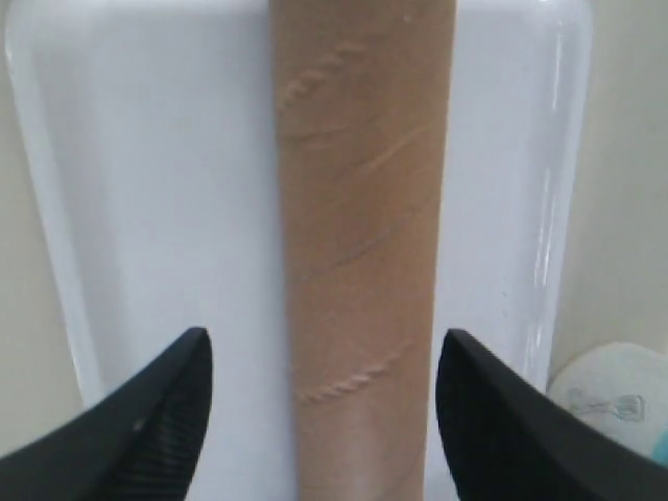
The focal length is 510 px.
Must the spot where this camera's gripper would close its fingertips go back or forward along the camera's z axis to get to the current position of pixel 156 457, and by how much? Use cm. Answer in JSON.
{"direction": "back", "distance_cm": 3.9}

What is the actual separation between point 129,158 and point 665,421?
9.01 inches

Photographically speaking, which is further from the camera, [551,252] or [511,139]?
[551,252]

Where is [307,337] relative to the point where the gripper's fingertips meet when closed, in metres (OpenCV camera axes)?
(-0.008, 0.004, 0.049)

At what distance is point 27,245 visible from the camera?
0.165 m

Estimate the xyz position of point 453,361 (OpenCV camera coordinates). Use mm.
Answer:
(25, 28, 107)

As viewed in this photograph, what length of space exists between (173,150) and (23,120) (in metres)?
0.043

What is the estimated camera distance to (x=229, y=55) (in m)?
0.166

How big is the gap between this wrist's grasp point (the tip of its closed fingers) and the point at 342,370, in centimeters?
4.9

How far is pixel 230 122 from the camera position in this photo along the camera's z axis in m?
0.172

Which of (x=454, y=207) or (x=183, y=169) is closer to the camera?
(x=183, y=169)

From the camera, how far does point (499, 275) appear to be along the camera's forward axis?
22.9cm

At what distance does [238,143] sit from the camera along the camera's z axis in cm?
17.5

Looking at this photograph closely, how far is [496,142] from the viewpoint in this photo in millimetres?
208

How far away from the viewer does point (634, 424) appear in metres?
0.219

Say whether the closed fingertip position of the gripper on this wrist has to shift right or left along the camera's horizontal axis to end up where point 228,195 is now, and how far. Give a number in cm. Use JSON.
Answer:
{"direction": "left", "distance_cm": 3.6}

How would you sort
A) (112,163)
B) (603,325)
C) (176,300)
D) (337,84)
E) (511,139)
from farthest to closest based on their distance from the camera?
(603,325)
(511,139)
(176,300)
(112,163)
(337,84)

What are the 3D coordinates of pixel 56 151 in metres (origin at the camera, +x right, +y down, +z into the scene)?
(-0.084, -0.023, 0.158)

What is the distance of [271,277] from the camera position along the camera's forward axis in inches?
7.64

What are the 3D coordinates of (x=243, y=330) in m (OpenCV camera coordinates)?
(-0.034, 0.039, 0.197)

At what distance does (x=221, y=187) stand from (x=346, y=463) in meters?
0.105

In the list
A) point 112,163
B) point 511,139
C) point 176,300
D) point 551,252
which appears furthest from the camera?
point 551,252

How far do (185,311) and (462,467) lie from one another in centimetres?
11.8

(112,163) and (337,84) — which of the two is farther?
(112,163)

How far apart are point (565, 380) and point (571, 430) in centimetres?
19.9

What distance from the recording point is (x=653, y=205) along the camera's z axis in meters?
0.247

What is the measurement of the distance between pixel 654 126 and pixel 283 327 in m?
0.187
